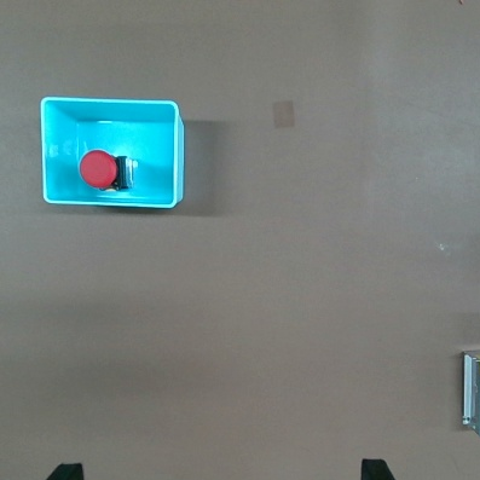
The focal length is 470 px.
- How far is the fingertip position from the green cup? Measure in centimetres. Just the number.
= Not in view.
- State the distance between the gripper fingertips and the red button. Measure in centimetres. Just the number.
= 40.7
